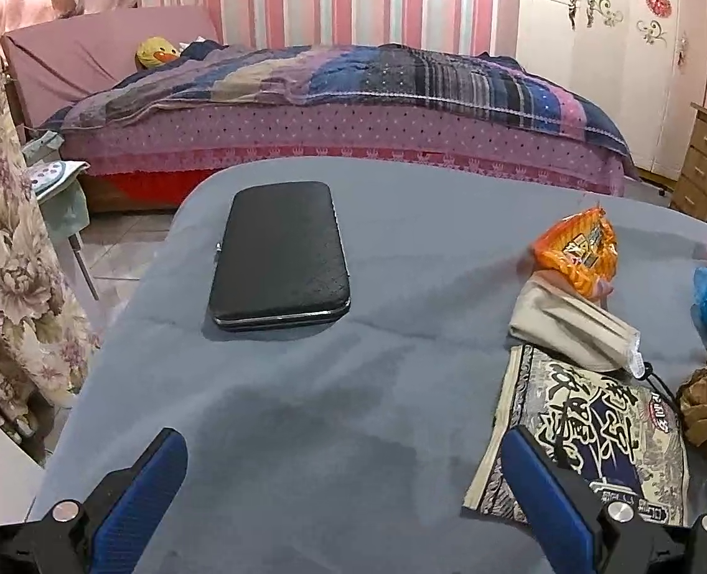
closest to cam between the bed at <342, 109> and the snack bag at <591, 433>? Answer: The snack bag.
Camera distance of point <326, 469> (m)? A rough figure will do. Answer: ~0.14 metres.
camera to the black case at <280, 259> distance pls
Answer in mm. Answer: ~236 millimetres.
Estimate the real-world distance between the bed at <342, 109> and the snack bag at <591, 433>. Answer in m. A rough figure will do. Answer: ~1.08 metres.
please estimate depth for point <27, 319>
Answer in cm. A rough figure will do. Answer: ~49 centimetres.
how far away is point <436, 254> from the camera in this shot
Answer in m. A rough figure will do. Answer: ~0.26 metres.
